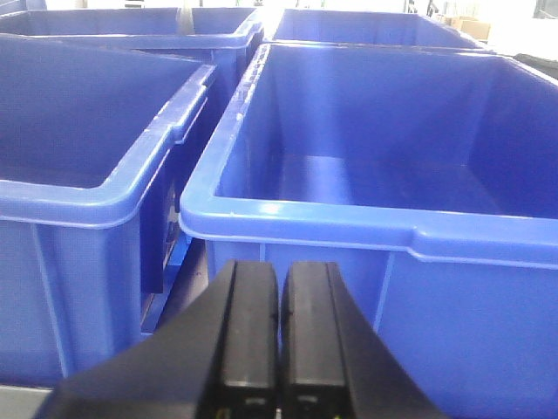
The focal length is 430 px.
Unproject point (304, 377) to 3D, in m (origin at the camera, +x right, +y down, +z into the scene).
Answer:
(0.006, 0.031, 0.072)

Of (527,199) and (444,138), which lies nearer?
(527,199)

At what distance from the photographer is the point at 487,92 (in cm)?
62.0

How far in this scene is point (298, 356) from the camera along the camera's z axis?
0.077 meters

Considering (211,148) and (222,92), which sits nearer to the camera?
(211,148)

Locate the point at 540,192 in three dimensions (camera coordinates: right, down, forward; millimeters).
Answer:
(296, 2, 479)

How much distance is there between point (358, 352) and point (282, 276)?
158mm

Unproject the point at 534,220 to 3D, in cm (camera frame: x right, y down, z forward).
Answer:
(13.4, 1.5, 22.1)

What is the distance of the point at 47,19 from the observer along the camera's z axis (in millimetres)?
802

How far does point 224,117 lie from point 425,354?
0.215 metres

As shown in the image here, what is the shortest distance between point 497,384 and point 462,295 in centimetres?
8.7

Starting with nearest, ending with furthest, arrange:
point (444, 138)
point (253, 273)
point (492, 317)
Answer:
point (253, 273), point (492, 317), point (444, 138)

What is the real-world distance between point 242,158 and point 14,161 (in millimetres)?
398

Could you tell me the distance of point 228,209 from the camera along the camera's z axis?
215 millimetres

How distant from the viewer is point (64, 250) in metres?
0.238

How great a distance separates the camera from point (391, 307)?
24.2cm

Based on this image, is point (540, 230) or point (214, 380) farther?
point (540, 230)

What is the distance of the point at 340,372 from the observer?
0.073 m

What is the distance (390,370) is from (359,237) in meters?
0.143

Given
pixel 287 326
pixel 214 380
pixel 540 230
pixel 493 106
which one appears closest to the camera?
pixel 214 380

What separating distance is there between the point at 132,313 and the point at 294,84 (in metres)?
0.437

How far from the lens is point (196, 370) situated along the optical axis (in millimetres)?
66

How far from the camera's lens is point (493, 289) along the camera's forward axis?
23.1cm
